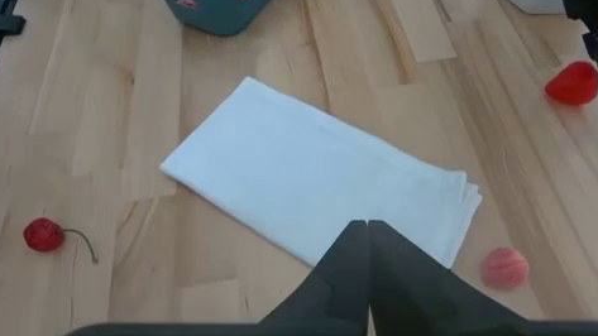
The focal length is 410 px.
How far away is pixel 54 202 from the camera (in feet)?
1.153

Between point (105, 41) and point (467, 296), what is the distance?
0.479 metres

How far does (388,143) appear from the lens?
347 millimetres

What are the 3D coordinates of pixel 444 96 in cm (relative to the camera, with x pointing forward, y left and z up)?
(36.8, -13.5, 6.6)

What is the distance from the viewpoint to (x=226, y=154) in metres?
0.351

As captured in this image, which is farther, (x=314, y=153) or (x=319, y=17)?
(x=319, y=17)

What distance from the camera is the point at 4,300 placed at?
12.29 inches

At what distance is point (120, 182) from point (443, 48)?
0.324 meters

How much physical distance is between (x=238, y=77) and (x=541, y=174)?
0.286 meters

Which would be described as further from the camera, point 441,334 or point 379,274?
point 379,274

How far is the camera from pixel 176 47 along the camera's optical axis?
43.8 centimetres

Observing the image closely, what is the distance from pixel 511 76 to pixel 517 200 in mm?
134

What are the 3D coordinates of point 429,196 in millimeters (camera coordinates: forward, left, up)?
(306, -100, -22)

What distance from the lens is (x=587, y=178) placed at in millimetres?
311

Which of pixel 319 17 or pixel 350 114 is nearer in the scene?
pixel 350 114

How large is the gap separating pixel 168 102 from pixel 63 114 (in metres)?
0.099

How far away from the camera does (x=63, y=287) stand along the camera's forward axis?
312 mm

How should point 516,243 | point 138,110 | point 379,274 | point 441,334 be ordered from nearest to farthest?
1. point 441,334
2. point 379,274
3. point 516,243
4. point 138,110

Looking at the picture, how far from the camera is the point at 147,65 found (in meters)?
0.427

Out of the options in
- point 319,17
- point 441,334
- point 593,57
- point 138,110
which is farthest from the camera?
point 319,17

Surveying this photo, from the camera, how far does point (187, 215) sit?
331mm

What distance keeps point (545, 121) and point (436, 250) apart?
165 millimetres

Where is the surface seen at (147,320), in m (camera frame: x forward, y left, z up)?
(0.292, 0.103, -0.105)
